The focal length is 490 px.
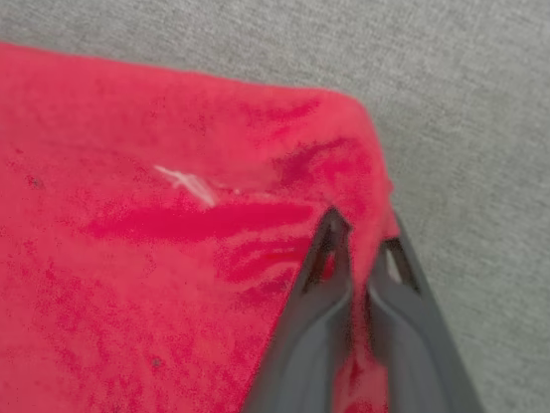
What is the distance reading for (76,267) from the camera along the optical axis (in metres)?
0.16

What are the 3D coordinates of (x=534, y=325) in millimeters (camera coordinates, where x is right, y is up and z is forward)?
(80, -37, 142)

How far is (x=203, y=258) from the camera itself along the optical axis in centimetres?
15.1

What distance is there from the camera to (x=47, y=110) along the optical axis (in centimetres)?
15.4

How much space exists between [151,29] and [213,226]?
0.07 metres

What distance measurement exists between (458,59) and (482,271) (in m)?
0.07

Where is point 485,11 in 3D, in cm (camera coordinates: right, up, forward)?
(6.8, 6.3, 14.8)

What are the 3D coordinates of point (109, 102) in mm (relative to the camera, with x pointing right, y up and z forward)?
(-47, 30, 149)

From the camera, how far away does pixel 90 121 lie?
153mm

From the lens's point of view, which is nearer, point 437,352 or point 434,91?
point 437,352

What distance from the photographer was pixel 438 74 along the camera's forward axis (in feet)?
0.49

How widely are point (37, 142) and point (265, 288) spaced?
8.2 centimetres

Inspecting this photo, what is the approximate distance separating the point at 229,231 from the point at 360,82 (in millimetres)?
61

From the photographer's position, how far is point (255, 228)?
0.14 metres

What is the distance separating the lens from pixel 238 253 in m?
0.15

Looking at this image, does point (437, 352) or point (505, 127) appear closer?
point (437, 352)

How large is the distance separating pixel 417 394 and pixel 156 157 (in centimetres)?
11.1

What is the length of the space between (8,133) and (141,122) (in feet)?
0.14

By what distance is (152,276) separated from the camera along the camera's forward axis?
15.5 centimetres

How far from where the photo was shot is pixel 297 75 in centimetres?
15.3
